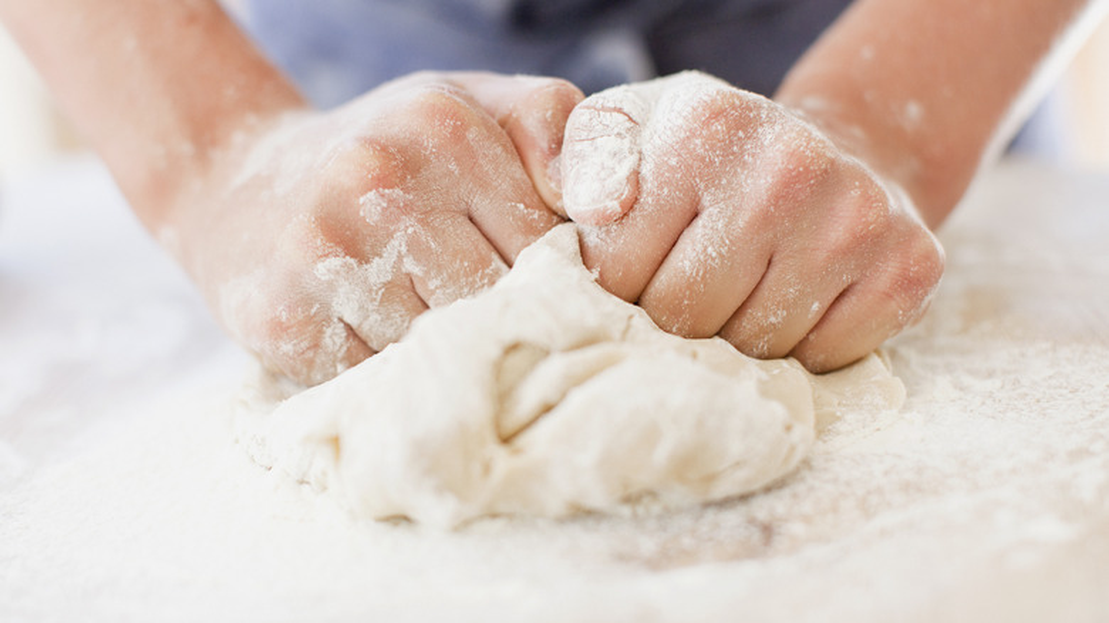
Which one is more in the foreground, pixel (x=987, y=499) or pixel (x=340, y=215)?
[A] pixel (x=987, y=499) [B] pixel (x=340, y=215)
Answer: A
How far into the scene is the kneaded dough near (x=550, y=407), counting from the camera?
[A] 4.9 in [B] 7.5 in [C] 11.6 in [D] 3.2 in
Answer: C
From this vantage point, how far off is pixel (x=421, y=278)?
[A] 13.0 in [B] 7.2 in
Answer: A
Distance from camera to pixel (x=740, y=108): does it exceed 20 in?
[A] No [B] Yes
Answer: A
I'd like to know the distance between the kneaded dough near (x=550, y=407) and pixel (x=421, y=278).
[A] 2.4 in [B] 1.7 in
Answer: A
